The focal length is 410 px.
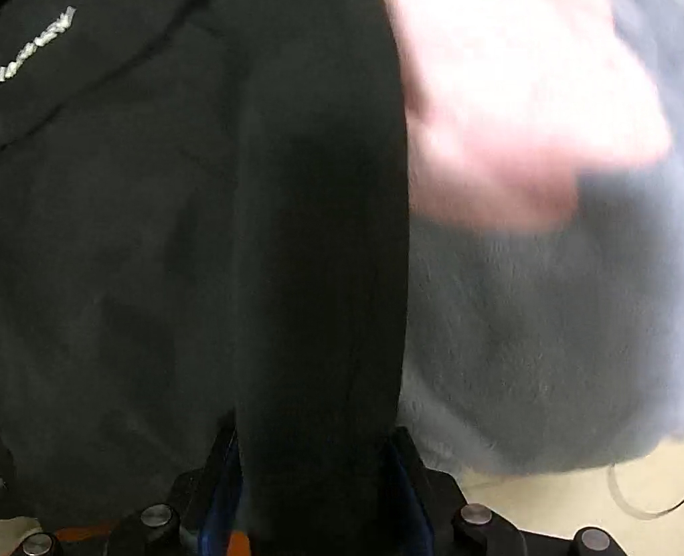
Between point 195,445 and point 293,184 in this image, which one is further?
point 195,445

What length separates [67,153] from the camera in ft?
0.539

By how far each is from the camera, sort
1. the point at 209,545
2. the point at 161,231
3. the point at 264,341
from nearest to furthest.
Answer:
the point at 209,545
the point at 264,341
the point at 161,231

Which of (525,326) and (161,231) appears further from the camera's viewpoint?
(161,231)

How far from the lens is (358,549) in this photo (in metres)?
0.099

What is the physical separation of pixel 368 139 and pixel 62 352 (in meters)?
0.177

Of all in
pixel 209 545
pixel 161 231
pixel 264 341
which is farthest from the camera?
pixel 161 231

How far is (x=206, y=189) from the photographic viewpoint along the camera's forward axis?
5.88 inches

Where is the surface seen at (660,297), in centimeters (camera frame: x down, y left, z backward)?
(0.2, -10.4, -10.4)

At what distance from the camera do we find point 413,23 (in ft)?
0.369

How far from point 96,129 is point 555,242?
193 millimetres

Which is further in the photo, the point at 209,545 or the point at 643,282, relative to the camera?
the point at 643,282

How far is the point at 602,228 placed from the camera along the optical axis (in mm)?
109

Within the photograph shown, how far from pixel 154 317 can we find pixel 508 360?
0.449 feet

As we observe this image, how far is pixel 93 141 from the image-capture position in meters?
0.160

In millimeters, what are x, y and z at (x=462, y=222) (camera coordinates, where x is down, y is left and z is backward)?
(-17, -37, -121)

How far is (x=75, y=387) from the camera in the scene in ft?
0.560

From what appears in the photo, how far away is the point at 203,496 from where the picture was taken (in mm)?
78

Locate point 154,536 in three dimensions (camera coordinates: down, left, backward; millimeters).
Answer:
(49, 36, -62)

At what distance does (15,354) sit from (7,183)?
4.00 inches

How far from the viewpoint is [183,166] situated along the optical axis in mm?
150

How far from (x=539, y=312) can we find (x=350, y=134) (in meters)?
0.077

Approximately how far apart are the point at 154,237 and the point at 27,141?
0.386ft
